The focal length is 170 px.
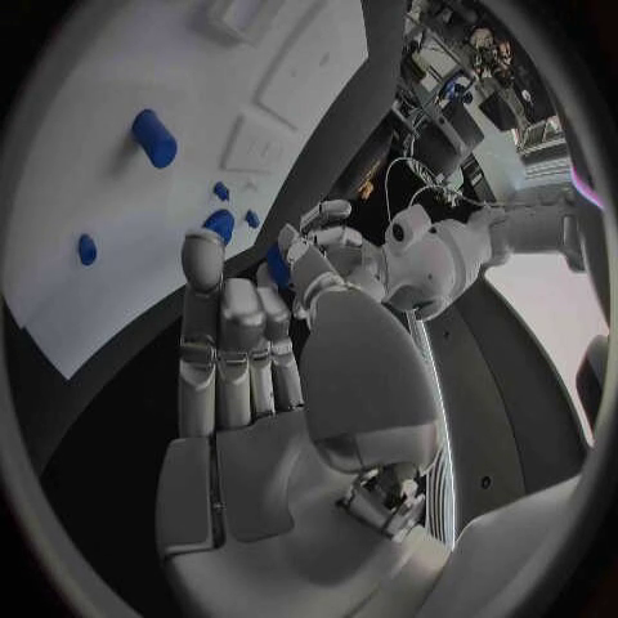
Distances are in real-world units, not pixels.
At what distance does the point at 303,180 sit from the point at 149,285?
0.36 m

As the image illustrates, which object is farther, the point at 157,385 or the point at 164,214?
the point at 157,385

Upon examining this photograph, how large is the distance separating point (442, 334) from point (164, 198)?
240.7cm

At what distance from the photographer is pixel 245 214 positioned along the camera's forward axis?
0.861 ft

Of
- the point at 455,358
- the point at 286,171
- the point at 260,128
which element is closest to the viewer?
the point at 260,128

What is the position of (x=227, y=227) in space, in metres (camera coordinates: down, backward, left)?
(-0.089, -0.212, 0.103)

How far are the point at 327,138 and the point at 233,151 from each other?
253 mm

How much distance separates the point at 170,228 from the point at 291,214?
1.283 ft

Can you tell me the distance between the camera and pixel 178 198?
0.13m

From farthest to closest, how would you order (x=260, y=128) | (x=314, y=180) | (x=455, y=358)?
(x=455, y=358) > (x=314, y=180) > (x=260, y=128)

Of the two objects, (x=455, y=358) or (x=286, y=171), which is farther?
(x=455, y=358)

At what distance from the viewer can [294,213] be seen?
490mm

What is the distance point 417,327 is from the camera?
6.953 ft

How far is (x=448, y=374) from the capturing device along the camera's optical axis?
135.2cm

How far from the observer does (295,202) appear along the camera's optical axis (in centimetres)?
44.1

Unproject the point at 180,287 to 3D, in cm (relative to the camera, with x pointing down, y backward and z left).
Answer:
(-2.8, -24.0, 19.9)

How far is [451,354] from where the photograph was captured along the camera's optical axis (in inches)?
56.24

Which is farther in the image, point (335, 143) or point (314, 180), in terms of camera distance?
point (314, 180)

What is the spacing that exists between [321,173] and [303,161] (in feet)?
0.50

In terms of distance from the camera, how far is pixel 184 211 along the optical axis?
0.15 m

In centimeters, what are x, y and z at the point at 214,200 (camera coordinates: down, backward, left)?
(-10.4, -17.6, 10.6)

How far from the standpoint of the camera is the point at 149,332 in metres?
0.23

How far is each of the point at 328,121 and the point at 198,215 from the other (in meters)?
0.27
